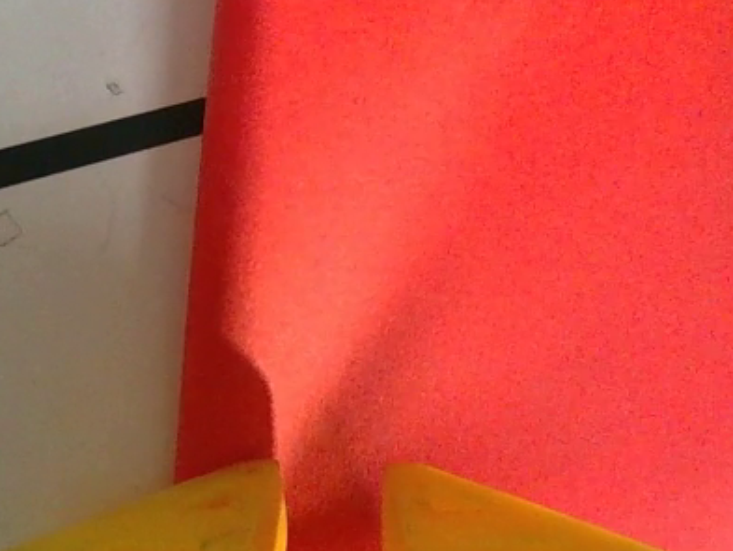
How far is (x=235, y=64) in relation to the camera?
0.267 ft

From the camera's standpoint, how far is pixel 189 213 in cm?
8.4

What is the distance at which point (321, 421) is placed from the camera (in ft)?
0.305

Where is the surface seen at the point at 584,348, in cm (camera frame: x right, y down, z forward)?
(3.1, 1.0, 11.0)

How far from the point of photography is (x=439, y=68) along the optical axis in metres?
0.092

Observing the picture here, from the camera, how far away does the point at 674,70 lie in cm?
10.8

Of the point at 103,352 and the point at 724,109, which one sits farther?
the point at 724,109

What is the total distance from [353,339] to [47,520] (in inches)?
1.64

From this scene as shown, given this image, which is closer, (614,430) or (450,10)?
(450,10)

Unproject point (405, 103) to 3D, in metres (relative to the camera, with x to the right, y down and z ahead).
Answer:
(0.005, -0.021, 0.091)

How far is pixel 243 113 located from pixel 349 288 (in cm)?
2.5

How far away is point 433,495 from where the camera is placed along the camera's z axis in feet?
0.270

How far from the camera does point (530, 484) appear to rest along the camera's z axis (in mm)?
109

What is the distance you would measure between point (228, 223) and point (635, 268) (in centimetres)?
6.2

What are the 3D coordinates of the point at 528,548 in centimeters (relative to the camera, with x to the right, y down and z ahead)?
(1.6, 2.6, 7.4)

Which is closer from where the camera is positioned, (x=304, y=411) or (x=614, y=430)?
(x=304, y=411)

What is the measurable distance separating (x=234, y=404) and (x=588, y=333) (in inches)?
2.07

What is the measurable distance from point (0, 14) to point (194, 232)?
0.031 meters

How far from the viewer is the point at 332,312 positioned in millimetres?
91

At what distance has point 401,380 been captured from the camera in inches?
3.81

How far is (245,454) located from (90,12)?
0.054 m
